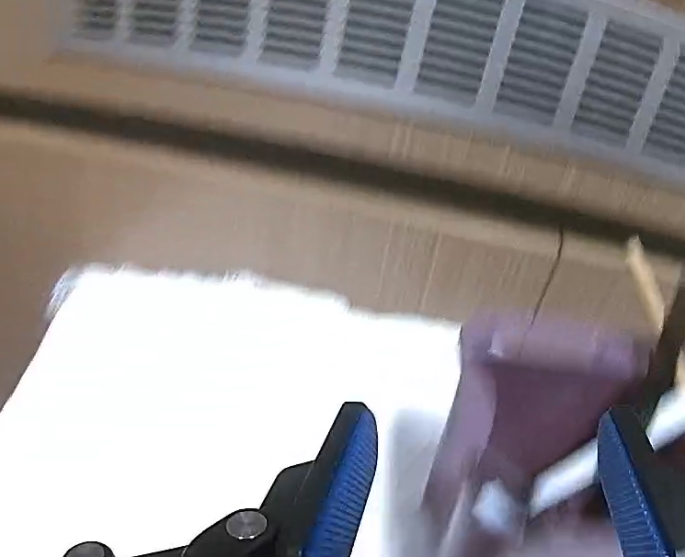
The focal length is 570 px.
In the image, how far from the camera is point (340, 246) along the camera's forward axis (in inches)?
12.28

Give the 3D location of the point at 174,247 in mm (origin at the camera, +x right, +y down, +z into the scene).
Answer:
(-103, -18, 334)

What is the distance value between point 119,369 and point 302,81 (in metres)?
0.179

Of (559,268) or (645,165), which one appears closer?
(645,165)

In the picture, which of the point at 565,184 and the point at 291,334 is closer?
the point at 565,184

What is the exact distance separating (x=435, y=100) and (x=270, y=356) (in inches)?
6.36

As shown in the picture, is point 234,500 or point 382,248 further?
point 382,248

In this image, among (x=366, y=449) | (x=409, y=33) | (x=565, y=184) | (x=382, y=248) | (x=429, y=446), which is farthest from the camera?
(x=382, y=248)

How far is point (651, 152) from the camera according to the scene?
9.30 inches

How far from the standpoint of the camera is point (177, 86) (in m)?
0.270

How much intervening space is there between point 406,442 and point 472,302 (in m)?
0.089

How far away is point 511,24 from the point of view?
22.0 centimetres

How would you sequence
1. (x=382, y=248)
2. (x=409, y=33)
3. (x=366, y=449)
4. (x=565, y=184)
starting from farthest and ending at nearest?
(x=382, y=248)
(x=565, y=184)
(x=409, y=33)
(x=366, y=449)

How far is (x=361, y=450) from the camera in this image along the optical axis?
11.3 centimetres

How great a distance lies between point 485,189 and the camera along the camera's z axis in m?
0.275

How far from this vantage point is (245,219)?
313 millimetres

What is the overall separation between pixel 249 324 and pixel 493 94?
0.183 meters

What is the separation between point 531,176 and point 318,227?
0.116 metres

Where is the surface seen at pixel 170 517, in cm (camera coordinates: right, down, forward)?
(-8.3, 10.6, 23.4)

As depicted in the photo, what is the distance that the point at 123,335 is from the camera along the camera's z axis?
314 mm

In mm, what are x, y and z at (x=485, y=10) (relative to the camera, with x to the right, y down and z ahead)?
(57, -116, 219)

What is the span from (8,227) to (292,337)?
229 mm

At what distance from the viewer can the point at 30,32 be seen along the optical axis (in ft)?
0.878
